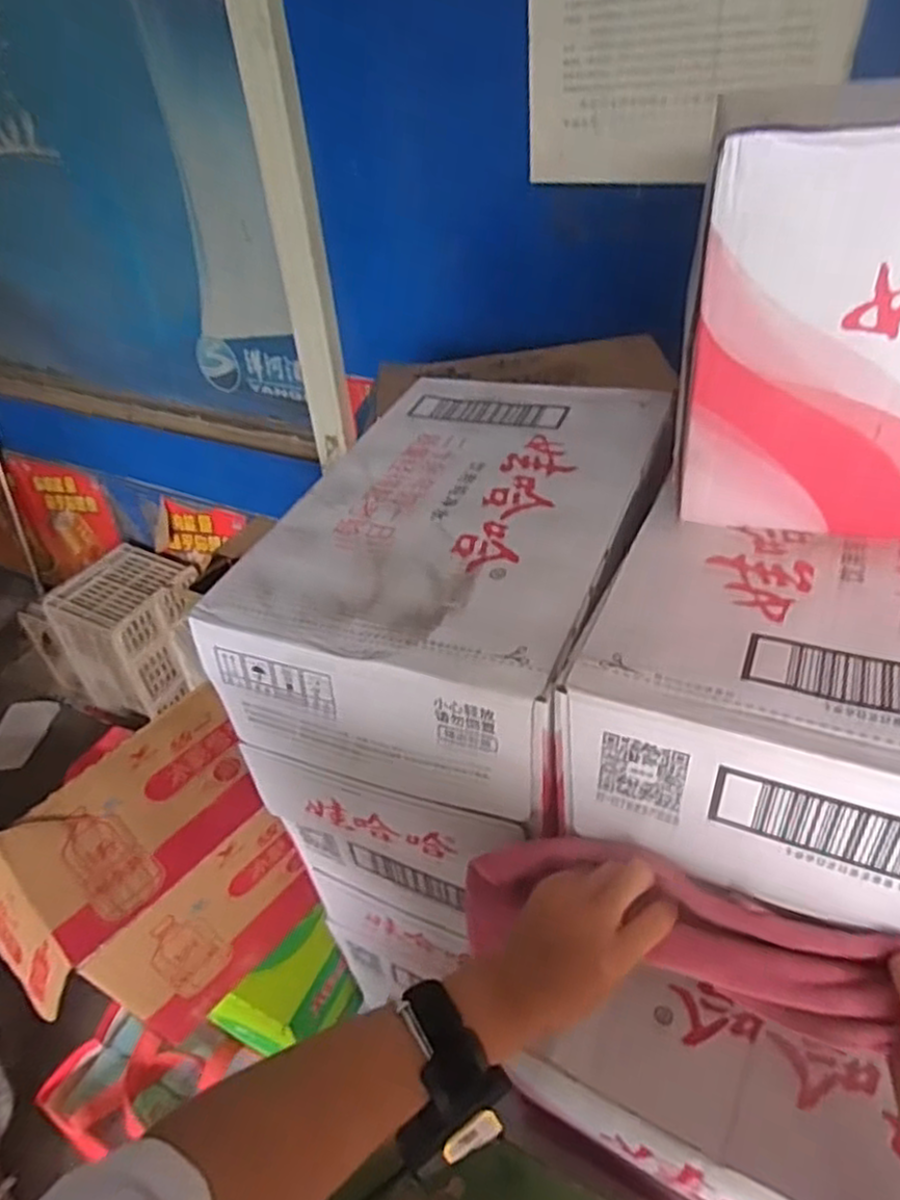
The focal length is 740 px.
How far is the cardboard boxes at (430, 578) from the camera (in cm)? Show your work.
Opposite edges: (483, 382), (346, 779)
Physical span ≈ 34.5 cm
Span in the image = √((483 − 346)² + (779 − 382)²) = 420 px
Distance from the camera = focal length × physical span / span in the image = 740 × 34.5 / 420 = 60.8 cm
